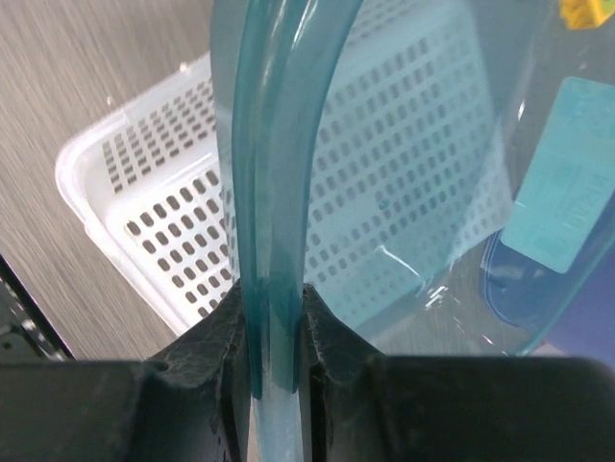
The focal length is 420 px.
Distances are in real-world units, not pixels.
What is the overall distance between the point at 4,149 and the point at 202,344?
0.985 feet

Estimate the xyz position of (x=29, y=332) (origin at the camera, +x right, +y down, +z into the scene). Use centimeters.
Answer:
(-24.4, 8.9, 34.6)

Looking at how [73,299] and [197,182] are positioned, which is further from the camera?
[73,299]

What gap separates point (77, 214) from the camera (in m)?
0.33

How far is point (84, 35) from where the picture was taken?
11.17 inches

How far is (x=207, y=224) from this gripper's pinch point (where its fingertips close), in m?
0.13

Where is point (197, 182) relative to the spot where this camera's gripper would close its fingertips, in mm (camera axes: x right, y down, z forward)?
(-55, -49, 101)

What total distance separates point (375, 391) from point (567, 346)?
502mm

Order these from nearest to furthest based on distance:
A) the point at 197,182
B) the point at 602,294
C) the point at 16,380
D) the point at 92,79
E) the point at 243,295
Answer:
the point at 16,380, the point at 243,295, the point at 197,182, the point at 92,79, the point at 602,294

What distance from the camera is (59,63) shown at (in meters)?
0.28

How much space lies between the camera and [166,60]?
0.31 meters

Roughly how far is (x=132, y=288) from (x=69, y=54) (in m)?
0.20

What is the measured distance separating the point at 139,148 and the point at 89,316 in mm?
184

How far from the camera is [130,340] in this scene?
0.39 meters

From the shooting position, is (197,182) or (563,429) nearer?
(563,429)

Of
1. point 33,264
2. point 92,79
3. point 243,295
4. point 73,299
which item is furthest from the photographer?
point 73,299

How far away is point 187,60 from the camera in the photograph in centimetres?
31.6

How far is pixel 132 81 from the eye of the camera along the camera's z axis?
306 mm

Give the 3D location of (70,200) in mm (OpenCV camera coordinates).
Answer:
(-189, -24, 319)

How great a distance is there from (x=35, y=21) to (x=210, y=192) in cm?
17.2

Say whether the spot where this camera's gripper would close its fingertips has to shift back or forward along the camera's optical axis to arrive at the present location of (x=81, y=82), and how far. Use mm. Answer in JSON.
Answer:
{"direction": "forward", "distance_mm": 145}

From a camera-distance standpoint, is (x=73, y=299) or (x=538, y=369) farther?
(x=73, y=299)

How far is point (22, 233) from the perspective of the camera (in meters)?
0.32

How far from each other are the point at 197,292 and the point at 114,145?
0.398ft

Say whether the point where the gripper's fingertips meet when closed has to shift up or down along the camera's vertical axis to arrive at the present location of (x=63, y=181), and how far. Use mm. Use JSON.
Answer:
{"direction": "up", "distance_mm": 58}

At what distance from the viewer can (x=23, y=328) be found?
34.3 cm

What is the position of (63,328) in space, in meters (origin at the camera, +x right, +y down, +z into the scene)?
(-0.219, 0.088, 0.357)
